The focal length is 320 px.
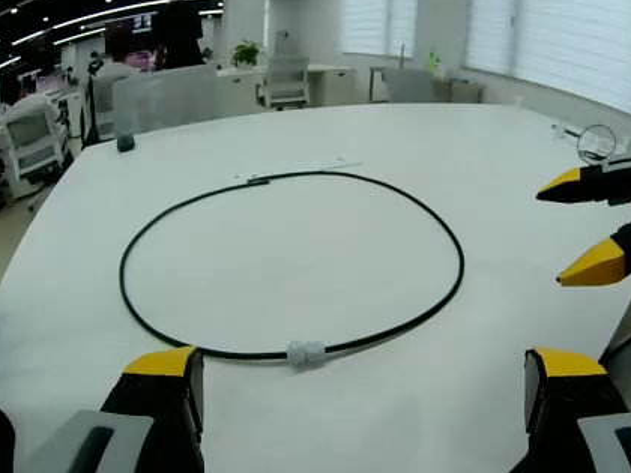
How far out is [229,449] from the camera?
19.7 centimetres

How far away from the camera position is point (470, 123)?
1099 mm

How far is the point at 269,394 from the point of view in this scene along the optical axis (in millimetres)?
242

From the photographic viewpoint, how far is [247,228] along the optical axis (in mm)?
459

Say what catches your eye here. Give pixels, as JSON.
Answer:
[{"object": "small white cable gland", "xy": [305, 355]}]

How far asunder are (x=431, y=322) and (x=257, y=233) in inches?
10.37

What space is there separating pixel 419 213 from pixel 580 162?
2.580ft

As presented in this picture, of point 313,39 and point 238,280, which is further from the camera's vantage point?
point 313,39

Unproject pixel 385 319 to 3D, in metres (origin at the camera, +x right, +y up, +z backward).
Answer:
(0.069, -0.085, -0.309)

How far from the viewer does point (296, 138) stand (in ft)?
2.765

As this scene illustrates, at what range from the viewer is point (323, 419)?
8.70 inches

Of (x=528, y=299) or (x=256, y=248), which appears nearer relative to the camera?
(x=528, y=299)

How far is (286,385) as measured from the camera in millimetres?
250

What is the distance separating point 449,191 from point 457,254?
21.0 centimetres

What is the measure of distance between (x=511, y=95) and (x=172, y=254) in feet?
9.021

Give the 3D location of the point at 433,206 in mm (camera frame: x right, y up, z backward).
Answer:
(198, 50, -507)

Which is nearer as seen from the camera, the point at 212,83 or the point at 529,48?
the point at 212,83

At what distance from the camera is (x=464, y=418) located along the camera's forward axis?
0.207 metres
